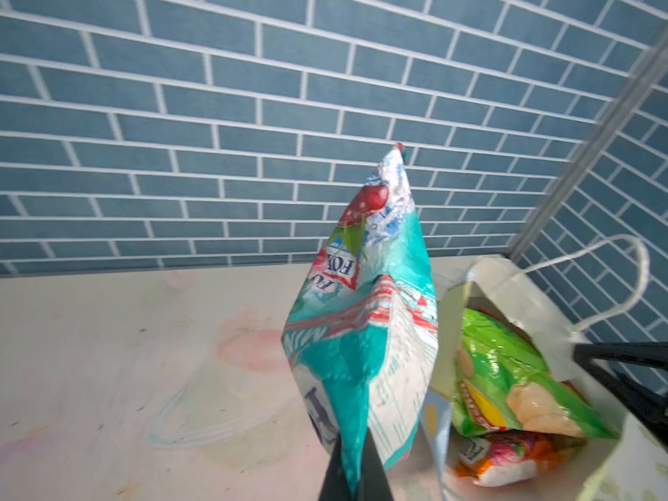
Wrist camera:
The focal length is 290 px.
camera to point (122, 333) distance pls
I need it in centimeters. About 44.7 cm.
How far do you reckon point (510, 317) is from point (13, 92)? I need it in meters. About 0.603 m.
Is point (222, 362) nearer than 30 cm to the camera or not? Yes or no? No.
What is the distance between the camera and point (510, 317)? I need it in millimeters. About 281 mm.
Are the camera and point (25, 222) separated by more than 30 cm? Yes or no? Yes.
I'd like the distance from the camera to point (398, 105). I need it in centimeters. About 47.2 cm.
